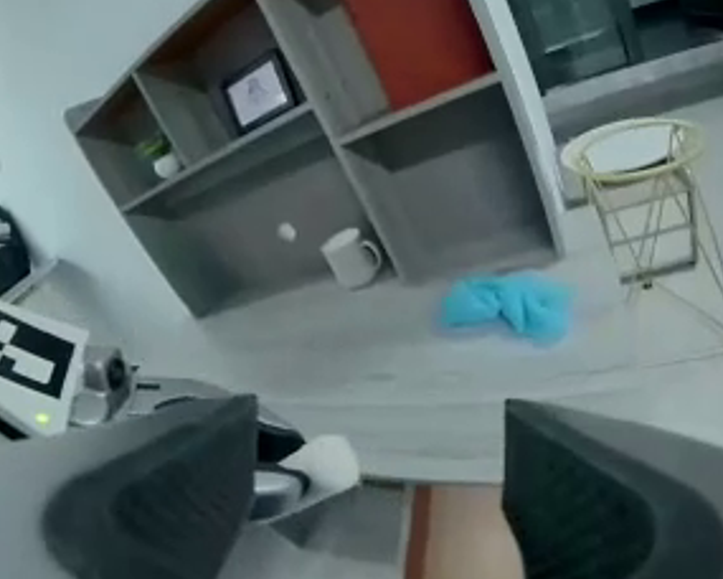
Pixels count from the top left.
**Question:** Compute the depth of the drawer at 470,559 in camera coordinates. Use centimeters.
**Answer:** Roughly 91.1 centimeters.

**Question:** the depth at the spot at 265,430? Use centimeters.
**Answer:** The spot at 265,430 sits about 24.4 centimeters away.

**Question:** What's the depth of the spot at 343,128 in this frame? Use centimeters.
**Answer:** Around 54.8 centimeters.

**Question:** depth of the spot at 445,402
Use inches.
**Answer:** 17.2 inches.

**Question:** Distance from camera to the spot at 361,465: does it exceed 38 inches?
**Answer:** No

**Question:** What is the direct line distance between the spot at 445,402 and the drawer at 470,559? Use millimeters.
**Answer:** Close to 770 millimeters.

